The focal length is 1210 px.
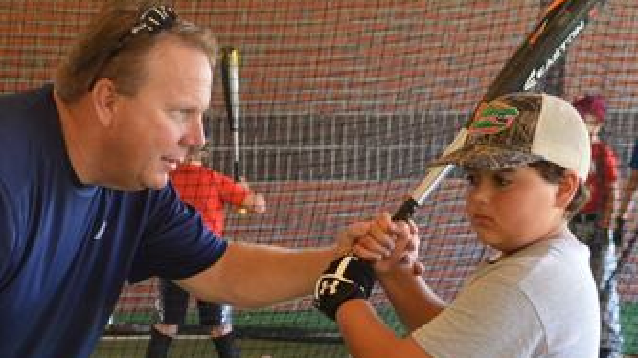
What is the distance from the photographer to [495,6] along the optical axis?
9.00 metres

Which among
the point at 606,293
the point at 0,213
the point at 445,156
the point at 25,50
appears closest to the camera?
the point at 0,213

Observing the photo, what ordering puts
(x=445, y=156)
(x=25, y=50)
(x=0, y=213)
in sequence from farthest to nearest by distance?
(x=25, y=50) > (x=445, y=156) > (x=0, y=213)

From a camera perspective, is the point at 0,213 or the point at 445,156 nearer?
the point at 0,213

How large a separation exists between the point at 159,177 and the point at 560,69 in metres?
4.30

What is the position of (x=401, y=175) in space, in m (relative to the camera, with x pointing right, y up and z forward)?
(0.57, 0.02, 8.68)

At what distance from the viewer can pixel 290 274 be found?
2.78 meters

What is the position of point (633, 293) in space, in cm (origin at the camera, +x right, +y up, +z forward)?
(227, -84, 910)

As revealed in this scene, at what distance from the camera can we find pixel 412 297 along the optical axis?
271 centimetres

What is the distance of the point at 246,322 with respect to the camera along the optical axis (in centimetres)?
842

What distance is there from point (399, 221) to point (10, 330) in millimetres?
929

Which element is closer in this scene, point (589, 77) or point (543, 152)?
point (543, 152)

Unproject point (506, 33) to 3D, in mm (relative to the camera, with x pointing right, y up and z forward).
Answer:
(1317, 1027, 8873)

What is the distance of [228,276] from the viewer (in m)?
2.78

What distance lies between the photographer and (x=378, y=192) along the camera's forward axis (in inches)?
349

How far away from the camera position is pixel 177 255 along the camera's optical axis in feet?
8.82

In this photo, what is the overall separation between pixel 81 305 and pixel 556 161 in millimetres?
961

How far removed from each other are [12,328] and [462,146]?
961 mm

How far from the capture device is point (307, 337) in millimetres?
8137

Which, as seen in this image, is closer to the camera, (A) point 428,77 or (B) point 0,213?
(B) point 0,213

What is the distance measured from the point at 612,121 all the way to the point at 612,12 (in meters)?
1.01

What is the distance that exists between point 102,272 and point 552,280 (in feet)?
2.90

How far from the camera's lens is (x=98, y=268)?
95.8 inches
